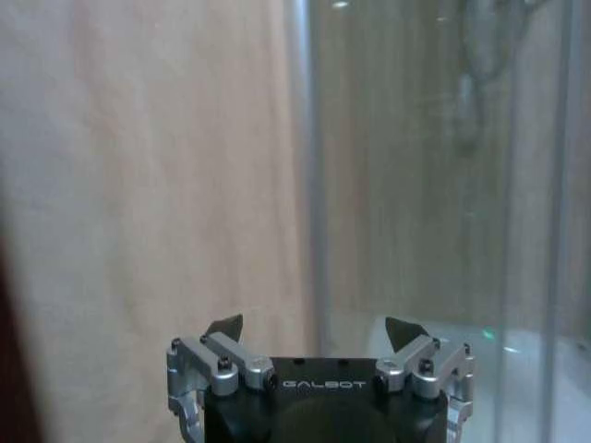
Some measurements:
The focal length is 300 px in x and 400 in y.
Input: Looking at this photo, would you say the spot at pixel (309,127) is nearer to the camera than the spot at pixel (113,153)?
(A) No (B) Yes
Output: A
Input: Give me the range from the camera to the spot at pixel (458,262).
(A) 641mm (B) 1066mm
Output: A
Input: What is the Euclidean distance between the spot at pixel (113,153) and the spot at pixel (332,108)?
(A) 408mm (B) 264mm
Output: A
Input: Tell me the distance from the camera to the spot at pixel (412,122).
(A) 1401mm (B) 413mm (C) 933mm (D) 621mm
Output: D
